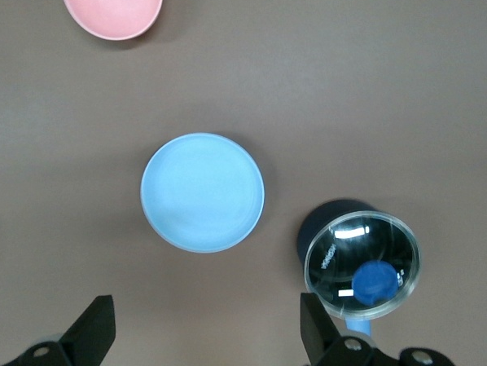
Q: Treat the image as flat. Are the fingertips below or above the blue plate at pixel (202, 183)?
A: below
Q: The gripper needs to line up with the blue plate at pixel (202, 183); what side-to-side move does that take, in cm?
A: left 2.9 centimetres
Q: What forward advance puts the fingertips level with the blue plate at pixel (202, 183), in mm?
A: 370 millimetres
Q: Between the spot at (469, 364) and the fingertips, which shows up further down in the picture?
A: the spot at (469, 364)
